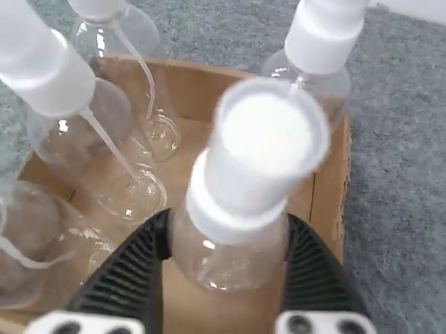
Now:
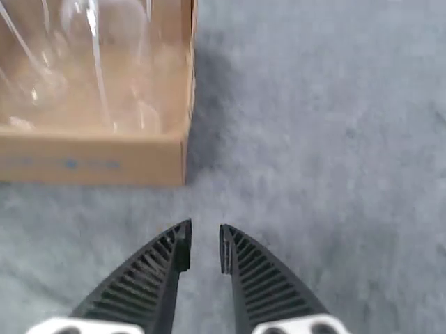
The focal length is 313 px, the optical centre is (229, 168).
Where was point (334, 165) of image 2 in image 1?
out of view
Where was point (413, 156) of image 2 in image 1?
out of view
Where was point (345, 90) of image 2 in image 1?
out of view
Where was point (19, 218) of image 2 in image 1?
out of view
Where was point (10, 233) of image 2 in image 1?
out of view
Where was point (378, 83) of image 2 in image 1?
out of view
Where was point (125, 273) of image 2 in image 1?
on the gripper
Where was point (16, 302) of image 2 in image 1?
out of view
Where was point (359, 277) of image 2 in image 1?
out of view
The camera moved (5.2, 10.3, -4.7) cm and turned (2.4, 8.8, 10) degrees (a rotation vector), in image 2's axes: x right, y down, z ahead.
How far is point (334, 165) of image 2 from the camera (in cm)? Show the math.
In image 1: out of view, so can't triangulate
Estimated depth ≈ 26.2 cm
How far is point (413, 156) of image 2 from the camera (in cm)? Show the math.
In image 1: out of view, so can't triangulate
Estimated depth ≈ 26.9 cm
